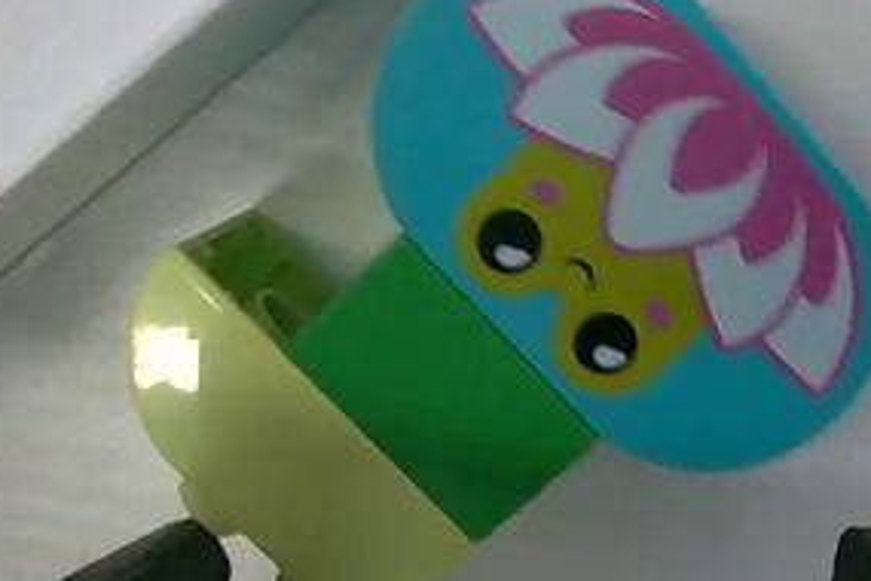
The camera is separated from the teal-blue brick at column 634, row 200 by 124 millimetres.
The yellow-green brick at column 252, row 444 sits 135 millimetres from the camera.
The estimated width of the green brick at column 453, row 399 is 18 millimetres.
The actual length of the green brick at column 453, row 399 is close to 31 millimetres.
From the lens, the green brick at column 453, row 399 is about 133 millimetres away.
